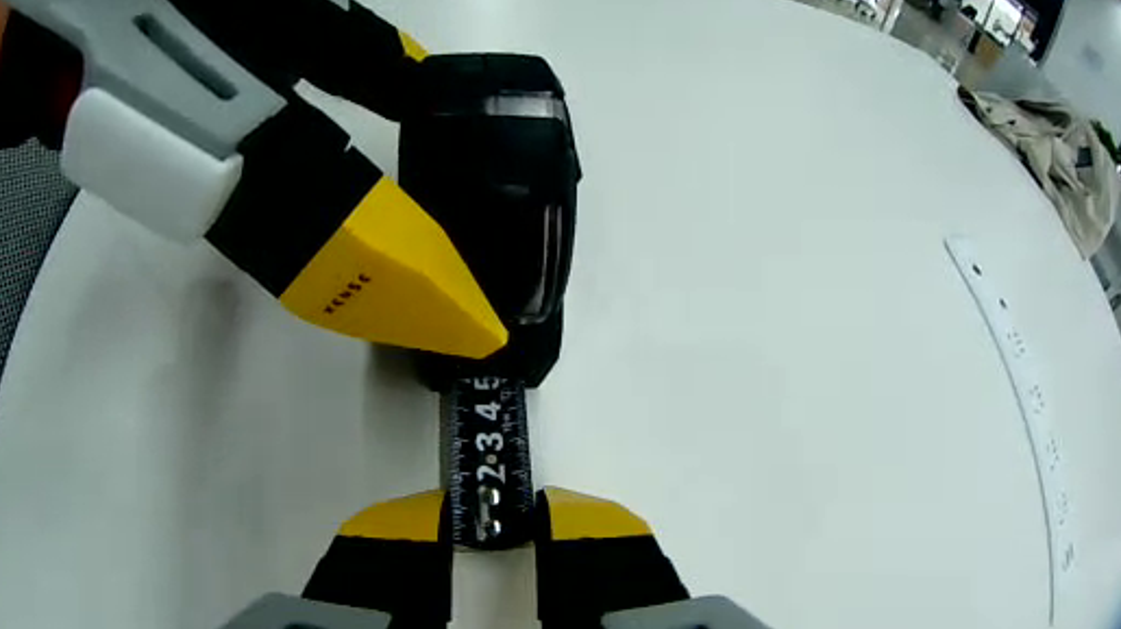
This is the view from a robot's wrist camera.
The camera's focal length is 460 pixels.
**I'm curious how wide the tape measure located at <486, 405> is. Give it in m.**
Best guess: 0.022 metres.

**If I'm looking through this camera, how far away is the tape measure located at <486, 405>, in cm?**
12.8 centimetres or so.

